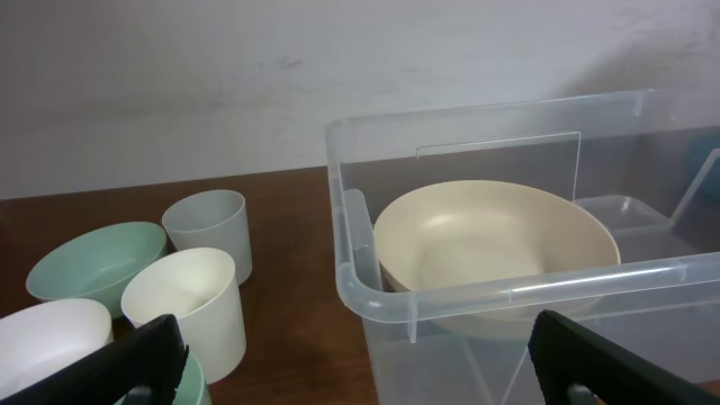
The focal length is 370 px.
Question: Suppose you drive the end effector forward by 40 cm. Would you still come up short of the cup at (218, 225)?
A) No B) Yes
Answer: A) No

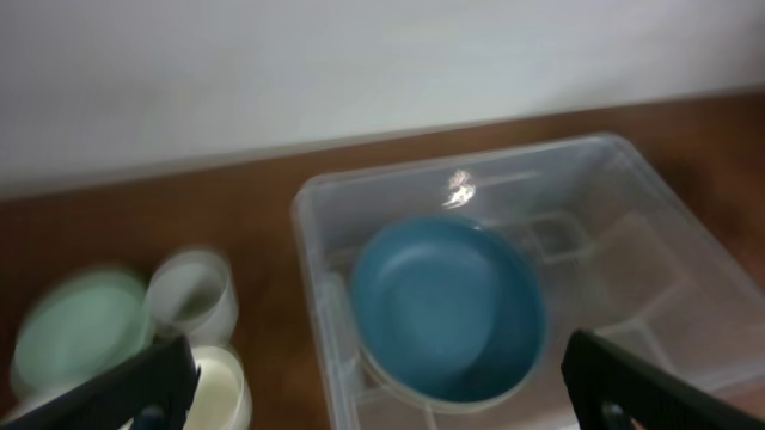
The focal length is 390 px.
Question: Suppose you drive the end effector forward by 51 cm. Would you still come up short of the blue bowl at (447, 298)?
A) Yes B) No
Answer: B) No

